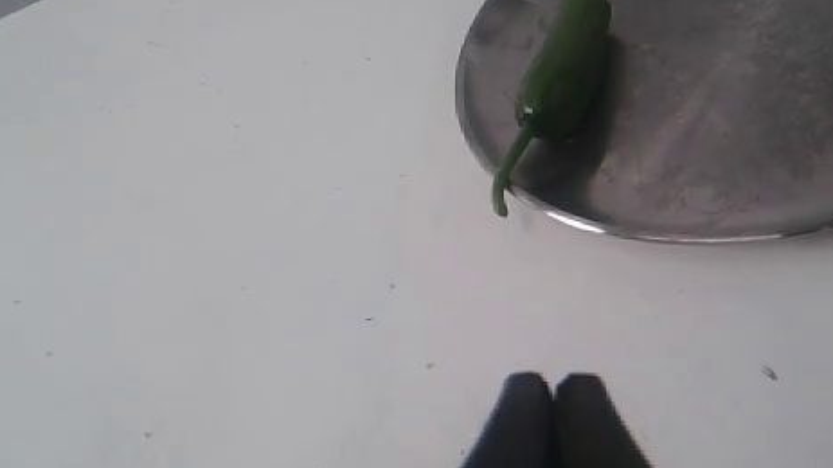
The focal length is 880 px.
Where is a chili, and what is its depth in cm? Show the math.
Position in the image: (560, 81)
Edges: (520, 89), (581, 119)
Size in pixels = sqrt((581 - 520)^2 + (119 - 89)^2) = 68 px
True size ≈ 2.6 cm
Distance from the camera = focal length * true size / size in pixels = 880 * 2.6 / 68 = 33.6 cm
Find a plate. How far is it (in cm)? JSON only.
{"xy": [830, 47], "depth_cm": 32.5}
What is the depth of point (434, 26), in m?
0.433
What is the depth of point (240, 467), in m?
0.270
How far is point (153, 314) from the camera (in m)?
0.337
